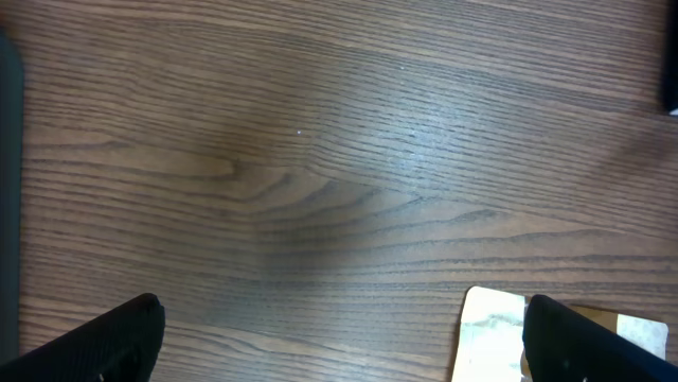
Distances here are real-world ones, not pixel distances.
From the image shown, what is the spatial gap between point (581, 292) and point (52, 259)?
38.5 cm

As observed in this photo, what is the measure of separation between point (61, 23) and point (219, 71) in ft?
0.345

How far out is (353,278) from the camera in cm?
24.9

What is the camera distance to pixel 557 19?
227mm

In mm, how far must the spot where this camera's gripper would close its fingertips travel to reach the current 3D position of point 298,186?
151

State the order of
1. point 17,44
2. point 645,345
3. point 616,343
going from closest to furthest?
point 616,343, point 17,44, point 645,345

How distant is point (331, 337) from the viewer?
25.5cm

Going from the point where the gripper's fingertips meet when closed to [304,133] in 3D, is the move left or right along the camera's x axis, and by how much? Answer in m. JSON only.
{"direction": "left", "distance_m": 0.023}

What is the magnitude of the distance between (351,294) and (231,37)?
19.4 centimetres

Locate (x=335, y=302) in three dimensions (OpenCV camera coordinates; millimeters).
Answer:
(-4, 81, 251)

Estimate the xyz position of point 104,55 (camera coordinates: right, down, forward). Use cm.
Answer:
(-15.5, -8.9, 22.4)

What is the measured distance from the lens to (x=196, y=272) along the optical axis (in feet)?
0.805

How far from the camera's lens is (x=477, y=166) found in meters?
0.239

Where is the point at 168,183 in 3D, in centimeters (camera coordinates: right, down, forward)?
(-11.8, -0.6, 23.6)

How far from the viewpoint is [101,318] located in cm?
7.4

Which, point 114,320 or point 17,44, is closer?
point 114,320

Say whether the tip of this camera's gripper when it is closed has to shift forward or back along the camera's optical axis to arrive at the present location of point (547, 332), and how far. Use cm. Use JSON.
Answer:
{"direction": "back", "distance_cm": 1.7}

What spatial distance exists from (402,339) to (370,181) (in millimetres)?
120

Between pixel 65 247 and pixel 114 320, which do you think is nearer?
pixel 114 320

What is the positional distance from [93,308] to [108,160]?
0.356ft

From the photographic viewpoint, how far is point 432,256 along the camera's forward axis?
0.248 metres

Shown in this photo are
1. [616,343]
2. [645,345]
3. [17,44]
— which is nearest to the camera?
[616,343]

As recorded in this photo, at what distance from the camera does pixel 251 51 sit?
226 mm

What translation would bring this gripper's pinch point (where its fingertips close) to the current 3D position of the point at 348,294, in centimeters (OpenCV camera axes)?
(0.7, 4.1, 15.5)

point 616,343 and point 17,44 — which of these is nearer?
point 616,343

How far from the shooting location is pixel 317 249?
245 mm

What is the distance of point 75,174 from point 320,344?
210 mm
